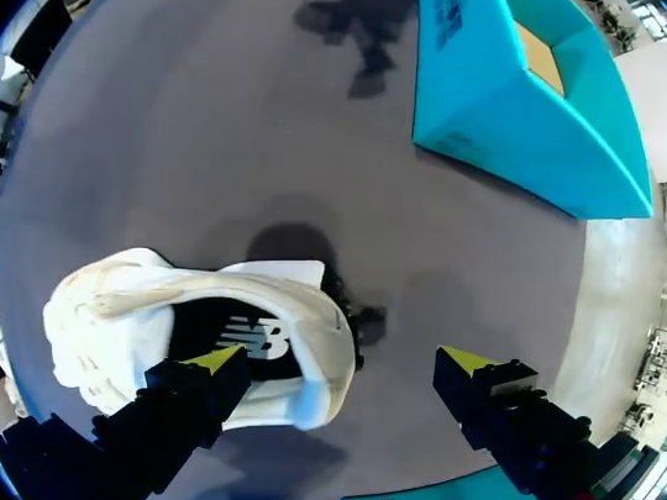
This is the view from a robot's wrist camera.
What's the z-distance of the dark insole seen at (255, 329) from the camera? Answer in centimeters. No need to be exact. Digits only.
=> 16
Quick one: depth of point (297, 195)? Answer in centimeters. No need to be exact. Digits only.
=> 20
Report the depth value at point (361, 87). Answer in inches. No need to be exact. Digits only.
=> 8
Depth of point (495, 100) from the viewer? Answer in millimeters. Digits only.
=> 113
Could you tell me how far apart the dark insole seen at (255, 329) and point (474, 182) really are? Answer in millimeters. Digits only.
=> 235
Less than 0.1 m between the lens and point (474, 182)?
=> No
